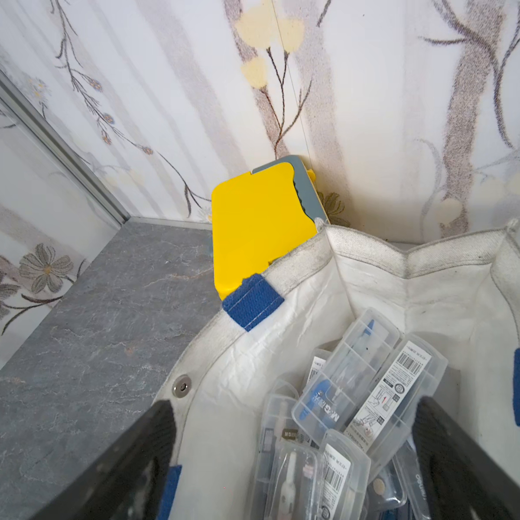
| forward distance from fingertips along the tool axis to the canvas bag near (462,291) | 5.1 in |
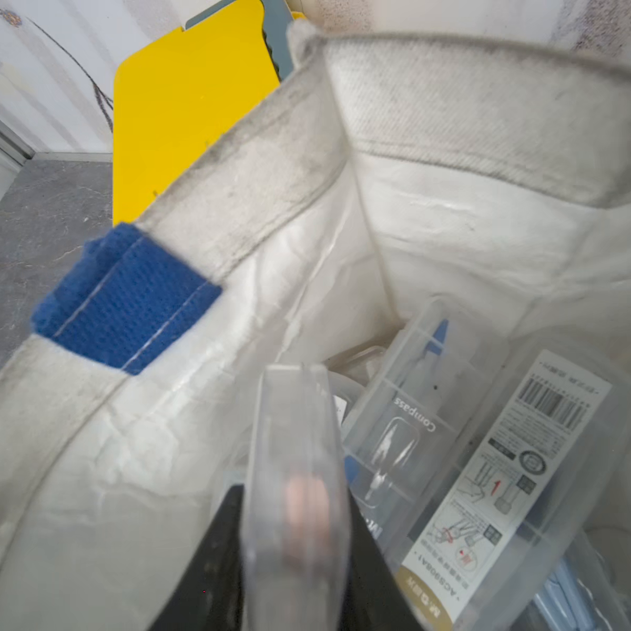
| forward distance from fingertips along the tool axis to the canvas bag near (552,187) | 0.9 in |
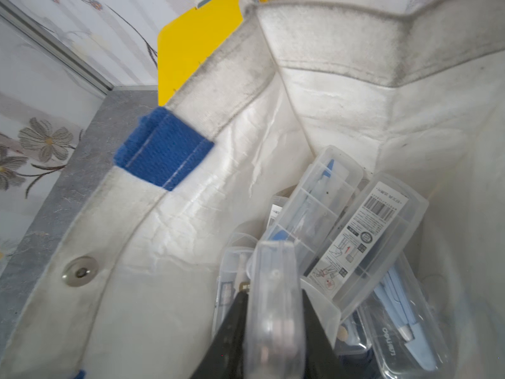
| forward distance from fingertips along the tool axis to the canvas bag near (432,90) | 1.7 in |
